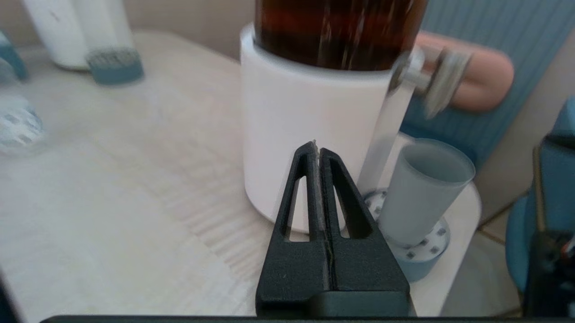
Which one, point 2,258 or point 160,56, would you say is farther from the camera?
point 160,56

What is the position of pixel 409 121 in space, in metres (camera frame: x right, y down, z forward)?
(0.511, -0.186, 1.223)

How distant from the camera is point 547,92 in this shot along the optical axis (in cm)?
90.0

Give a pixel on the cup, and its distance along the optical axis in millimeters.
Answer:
[420, 193], 304 millimeters

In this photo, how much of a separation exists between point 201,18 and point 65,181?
104.2cm

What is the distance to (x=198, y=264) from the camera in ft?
1.235

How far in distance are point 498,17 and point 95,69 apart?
3.790ft

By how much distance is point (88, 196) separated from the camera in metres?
0.451

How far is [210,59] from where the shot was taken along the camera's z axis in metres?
0.940

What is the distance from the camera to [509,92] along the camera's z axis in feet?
3.134

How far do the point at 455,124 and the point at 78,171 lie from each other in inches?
46.91

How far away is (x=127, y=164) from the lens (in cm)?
51.4

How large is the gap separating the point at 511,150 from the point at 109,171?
1.244 meters

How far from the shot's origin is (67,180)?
1.557 feet

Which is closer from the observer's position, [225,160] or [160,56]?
[225,160]

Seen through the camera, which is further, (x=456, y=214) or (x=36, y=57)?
(x=36, y=57)

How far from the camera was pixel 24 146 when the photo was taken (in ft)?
1.659

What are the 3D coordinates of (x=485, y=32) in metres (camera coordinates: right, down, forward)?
(0.625, -0.422, 0.914)
